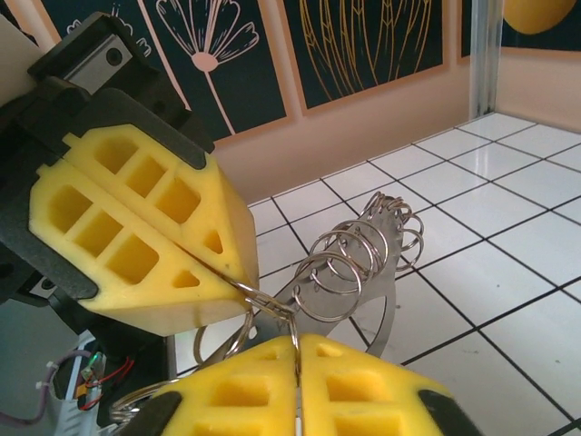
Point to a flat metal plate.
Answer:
[381,285]

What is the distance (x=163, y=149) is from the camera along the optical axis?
9.9cm

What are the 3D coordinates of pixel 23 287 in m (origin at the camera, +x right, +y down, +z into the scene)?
(-0.098, 0.024, 0.130)

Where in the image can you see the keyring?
(271, 305)

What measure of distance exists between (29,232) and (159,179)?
0.035m

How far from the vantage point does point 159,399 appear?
62mm

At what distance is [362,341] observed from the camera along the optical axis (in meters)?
0.367

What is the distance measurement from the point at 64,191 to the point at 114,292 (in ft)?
0.105

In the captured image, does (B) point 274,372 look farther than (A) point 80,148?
No

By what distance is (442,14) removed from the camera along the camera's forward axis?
690 mm

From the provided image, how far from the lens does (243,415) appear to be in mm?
58

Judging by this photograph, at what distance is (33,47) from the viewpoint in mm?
117

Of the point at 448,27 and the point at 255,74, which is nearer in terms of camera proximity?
the point at 255,74

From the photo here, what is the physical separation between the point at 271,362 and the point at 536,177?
586mm

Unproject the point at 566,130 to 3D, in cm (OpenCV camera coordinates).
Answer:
(48.1, -15.9, 61.7)

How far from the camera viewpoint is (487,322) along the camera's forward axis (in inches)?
13.82

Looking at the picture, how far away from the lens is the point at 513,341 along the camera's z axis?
32.8cm

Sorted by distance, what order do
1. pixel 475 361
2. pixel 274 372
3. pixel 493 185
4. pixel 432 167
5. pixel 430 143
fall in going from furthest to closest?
pixel 430 143 → pixel 432 167 → pixel 493 185 → pixel 475 361 → pixel 274 372

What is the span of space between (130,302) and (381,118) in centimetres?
73.7
